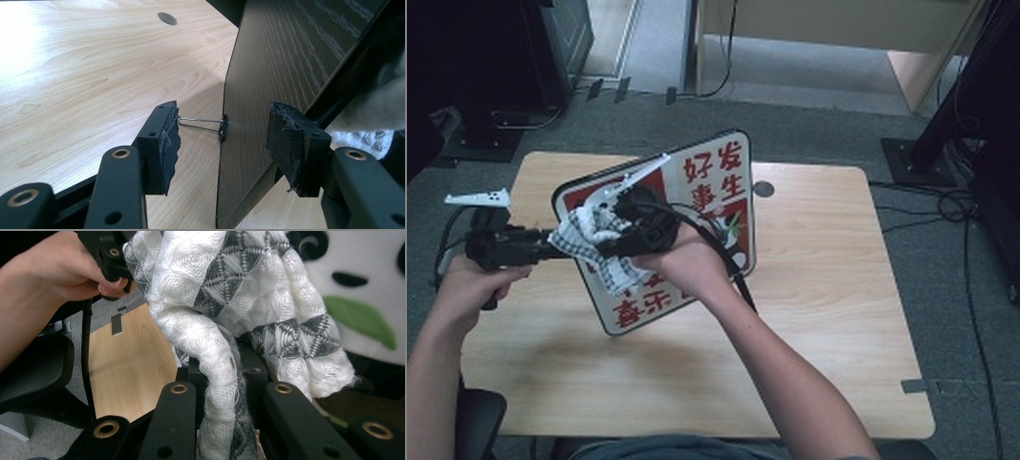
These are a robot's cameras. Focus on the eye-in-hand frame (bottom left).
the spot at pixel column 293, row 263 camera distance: 7.7 centimetres
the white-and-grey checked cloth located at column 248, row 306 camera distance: 8.0 centimetres
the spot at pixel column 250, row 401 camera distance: 7.9 centimetres
